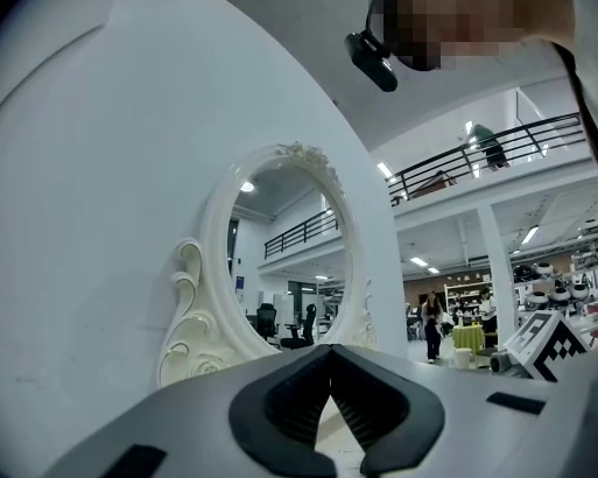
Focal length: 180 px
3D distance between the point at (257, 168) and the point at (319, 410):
477 mm
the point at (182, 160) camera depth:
331 mm
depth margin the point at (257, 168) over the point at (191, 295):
153 mm
